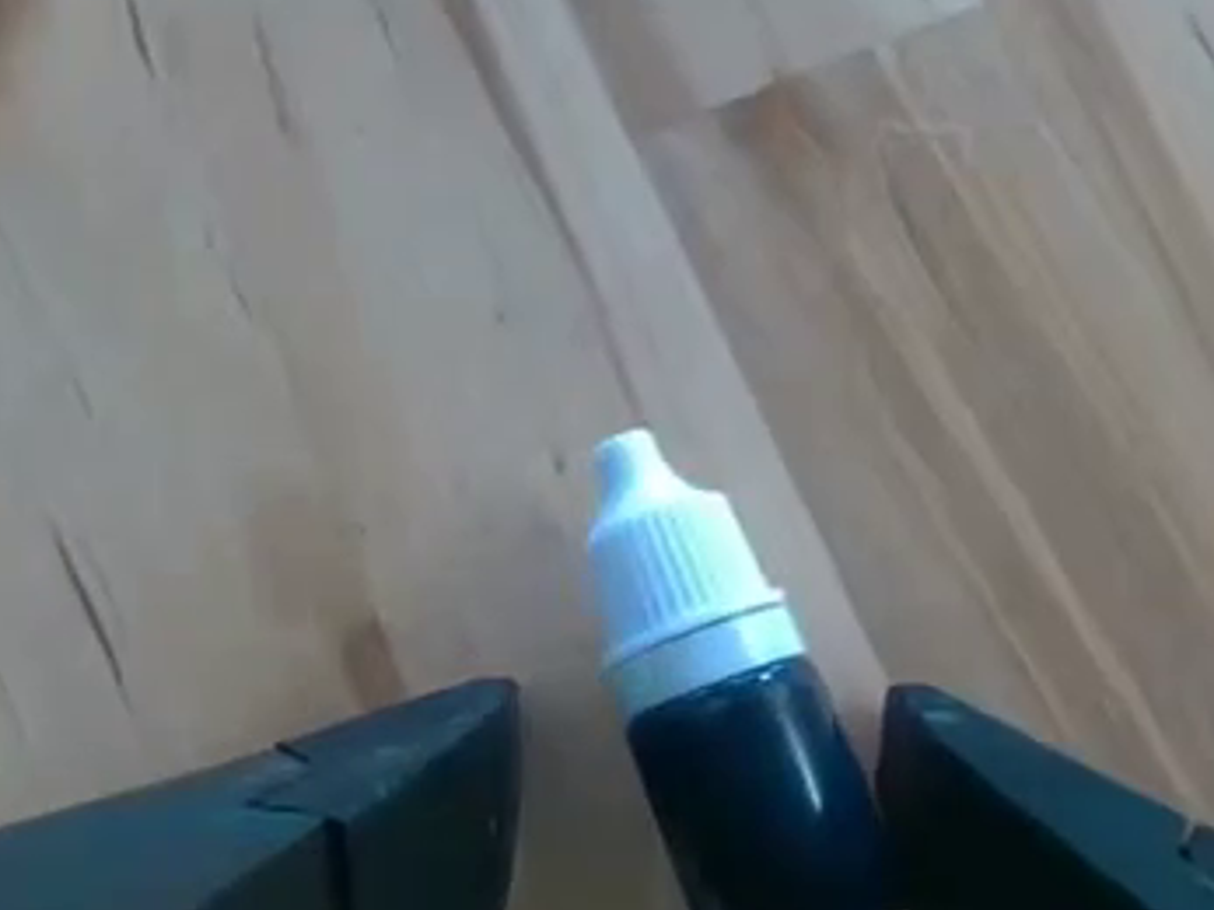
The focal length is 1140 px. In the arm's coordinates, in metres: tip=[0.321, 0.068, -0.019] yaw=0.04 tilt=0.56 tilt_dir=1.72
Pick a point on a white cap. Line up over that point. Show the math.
White cap: at (680, 568)
Spot straight below the gripper: (720, 726)
Error right in the image ≈ -0.004 m
Error up in the image ≈ 0.012 m
Image right, in the arm's axes = (cos(yaw), sin(yaw)) = (cos(0.04), sin(0.04)) = (0.999, 0.040)
Image up, in the arm's axes = (-sin(yaw), cos(yaw)) = (-0.040, 0.999)
Move = error right × image right + error up × image up = -0.004 × (0.999, 0.040) + 0.012 × (-0.040, 0.999) = (-0.004, 0.012) m
New position = tip + move = (0.321, 0.068) + (-0.004, 0.012) = (0.317, 0.080) m
Length of the move = √((-0.004)² + 0.012²) = 0.013 m
Already lined up (within 0.02 m)? 0.013 < 0.02, so yes
